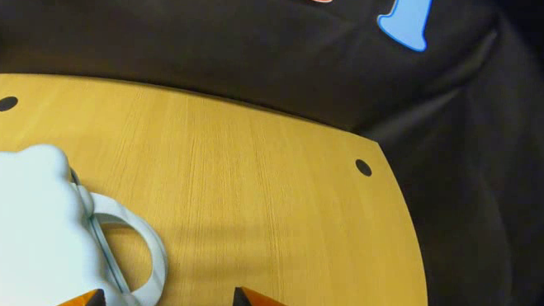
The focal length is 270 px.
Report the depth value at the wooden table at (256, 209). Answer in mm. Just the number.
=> 406
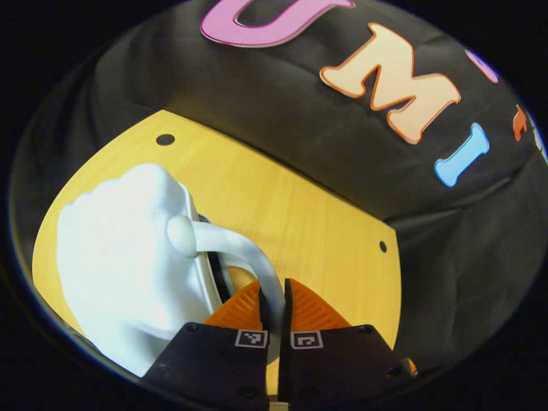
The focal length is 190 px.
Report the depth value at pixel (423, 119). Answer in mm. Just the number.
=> 288
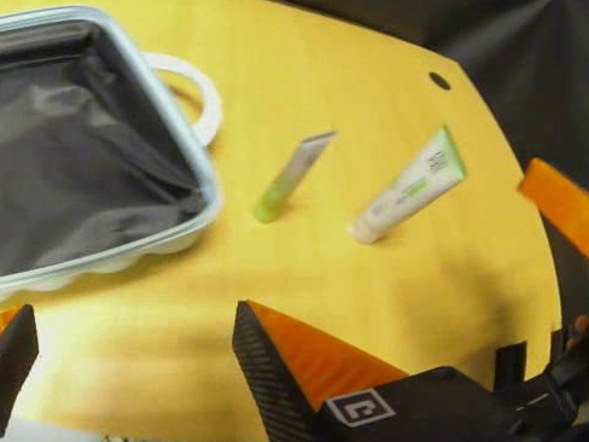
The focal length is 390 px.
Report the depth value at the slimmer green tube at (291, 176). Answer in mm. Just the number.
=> 312
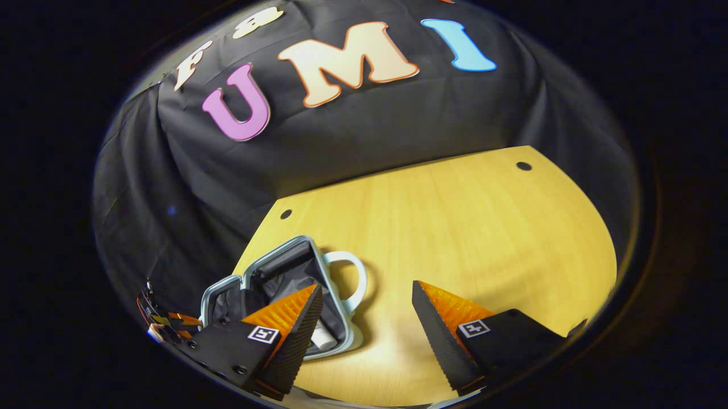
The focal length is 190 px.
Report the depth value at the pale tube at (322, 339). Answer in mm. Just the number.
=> 225
